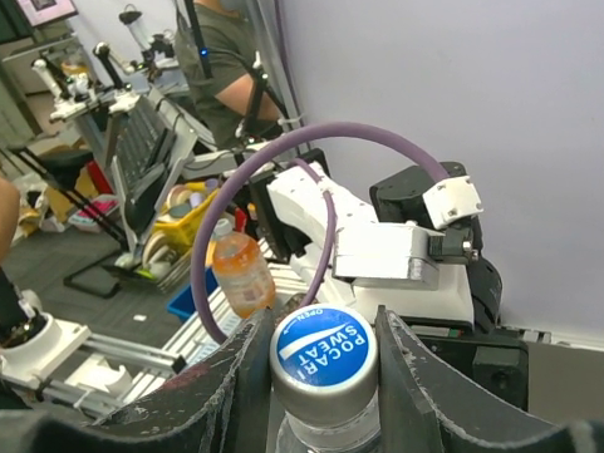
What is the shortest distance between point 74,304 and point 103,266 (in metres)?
0.256

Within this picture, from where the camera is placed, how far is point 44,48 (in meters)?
3.407

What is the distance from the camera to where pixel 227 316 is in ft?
3.287

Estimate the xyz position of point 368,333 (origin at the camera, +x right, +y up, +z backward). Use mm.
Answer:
(18, -28, -129)

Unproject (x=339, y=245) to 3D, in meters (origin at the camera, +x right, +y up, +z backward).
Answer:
(0.017, -0.008, -0.213)

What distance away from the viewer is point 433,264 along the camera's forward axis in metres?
0.206

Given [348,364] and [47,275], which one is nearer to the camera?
[348,364]

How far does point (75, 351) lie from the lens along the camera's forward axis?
1.038m

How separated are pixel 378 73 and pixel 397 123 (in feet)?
0.255

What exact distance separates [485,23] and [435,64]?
0.268ft

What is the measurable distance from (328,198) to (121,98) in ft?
9.261

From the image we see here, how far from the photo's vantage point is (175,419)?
2.83 inches

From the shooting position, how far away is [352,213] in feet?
1.449

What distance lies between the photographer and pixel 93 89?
322.2 cm

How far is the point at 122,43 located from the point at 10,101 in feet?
5.094

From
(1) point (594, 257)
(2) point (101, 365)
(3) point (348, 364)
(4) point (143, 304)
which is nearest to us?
(3) point (348, 364)

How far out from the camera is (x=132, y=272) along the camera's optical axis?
8.895 feet

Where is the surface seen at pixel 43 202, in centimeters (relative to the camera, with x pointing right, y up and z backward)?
(-179.6, 16.2, -356.9)

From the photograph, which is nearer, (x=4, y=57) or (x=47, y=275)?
(x=47, y=275)

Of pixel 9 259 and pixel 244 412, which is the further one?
pixel 9 259

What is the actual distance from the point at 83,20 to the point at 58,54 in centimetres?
28.2

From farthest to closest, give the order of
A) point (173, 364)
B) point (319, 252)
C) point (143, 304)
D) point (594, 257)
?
point (143, 304) → point (173, 364) → point (594, 257) → point (319, 252)

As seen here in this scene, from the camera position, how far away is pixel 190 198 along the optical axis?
304.7 centimetres
